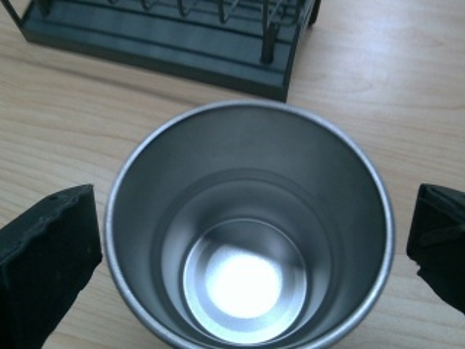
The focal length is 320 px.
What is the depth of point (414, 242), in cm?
8.2
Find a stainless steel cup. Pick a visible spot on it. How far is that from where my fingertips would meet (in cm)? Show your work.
Where the fingertips would meet: at (251, 192), depth ≈ 11.2 cm
Stainless steel cup: at (249, 226), depth ≈ 14.3 cm
Ahead = object depth - fingertip depth = 14.3 - 11.2 = 3.1 cm
Right of the fingertips ≈ 0.2 cm
Down from the fingertips ≈ 1.7 cm
Straight-line distance = √(ahead² + right² + down²) = √(3.1² + 0.2² + 1.7²) = 3.5 cm
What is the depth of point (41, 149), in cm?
20.9
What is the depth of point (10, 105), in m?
0.23
